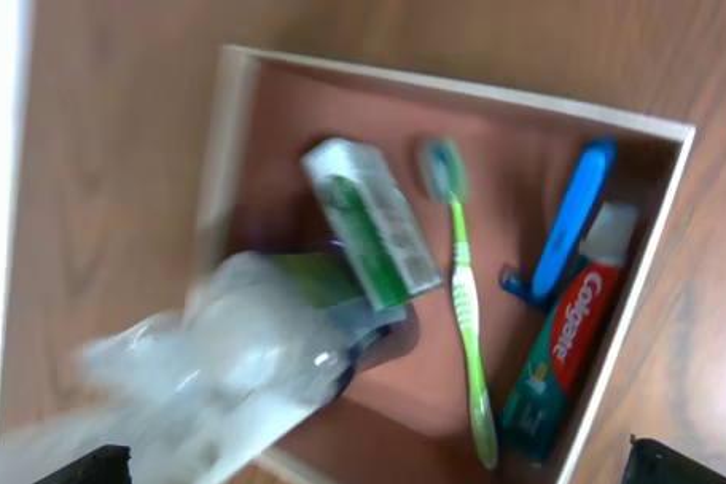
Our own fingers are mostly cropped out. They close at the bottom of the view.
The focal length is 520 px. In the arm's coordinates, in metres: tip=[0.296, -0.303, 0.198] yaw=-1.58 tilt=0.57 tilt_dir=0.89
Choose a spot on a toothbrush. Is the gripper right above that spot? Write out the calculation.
Toothbrush: pixel (443, 169)
Spot straight below the gripper: (535, 314)
Gap right in the image ≈ -0.051 m
Gap up in the image ≈ 0.077 m
Image right, in the arm's axes = (cos(yaw), sin(yaw)) = (cos(-1.58), sin(-1.58)) = (-0.009, -1.000)
Image up, in the arm's axes = (-sin(yaw), cos(yaw)) = (1.000, -0.009)
Move = gap right · image right + gap up · image up = -0.051 · (-0.009, -1.000) + 0.077 · (1.000, -0.009) = (0.077, 0.050) m
Goal = tip + move = (0.296, -0.303) + (0.077, 0.050) = (0.373, -0.253) m
Length of the move = √(0.077² + 0.050²) = 0.092 m
Lined up (within 0.02 m)? 0.092 ≥ 0.02, so no
